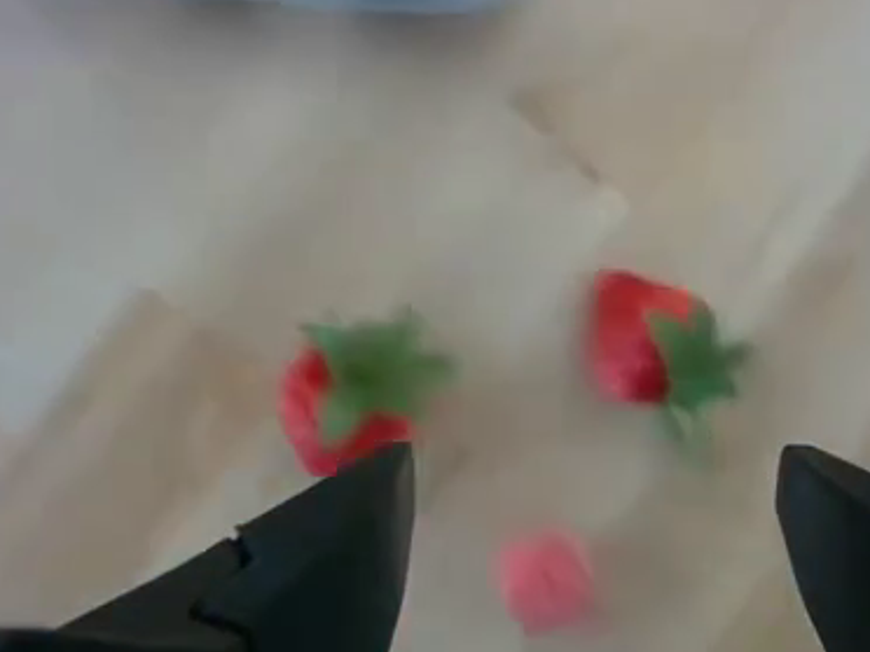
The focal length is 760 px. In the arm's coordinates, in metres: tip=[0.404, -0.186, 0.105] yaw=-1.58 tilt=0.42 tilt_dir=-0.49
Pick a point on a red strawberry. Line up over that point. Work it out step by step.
Red strawberry: pixel (361, 379)
Where the gripper would land: (495, 423)
Offset right in the picture ≈ -0.035 m
Offset up in the picture ≈ 0.013 m
Picture right, in the arm's axes = (cos(yaw), sin(yaw)) = (cos(-1.58), sin(-1.58)) = (-0.009, -1.000)
Picture up, in the arm's axes = (-sin(yaw), cos(yaw)) = (1.000, -0.009)
Move = offset right × picture right + offset up × picture up = -0.035 × (-0.009, -1.000) + 0.013 × (1.000, -0.009) = (0.013, 0.035) m
Goal = tip + move = (0.404, -0.186) + (0.013, 0.035) = (0.417, -0.151) m
Length of the move = √(0.013² + 0.035²) = 0.037 m
Lined up already (within 0.02 m)? 0.037 ≥ 0.02, so no
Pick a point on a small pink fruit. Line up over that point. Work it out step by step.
Small pink fruit: pixel (548, 590)
Where the gripper would land: (495, 423)
Offset right in the picture ≈ 0.012 m
Offset up in the picture ≈ -0.042 m
Picture right, in the arm's axes = (cos(yaw), sin(yaw)) = (cos(-1.58), sin(-1.58)) = (-0.009, -1.000)
Picture up, in the arm's axes = (-sin(yaw), cos(yaw)) = (1.000, -0.009)
Move = offset right × picture right + offset up × picture up = 0.012 × (-0.009, -1.000) + (-0.042) × (1.000, -0.009) = (-0.042, -0.012) m
Goal = tip + move = (0.404, -0.186) + (-0.042, -0.012) = (0.362, -0.198) m
Length of the move = √((-0.042)² + (-0.012)²) = 0.044 m
Lined up already (within 0.02 m)? 0.044 ≥ 0.02, so no
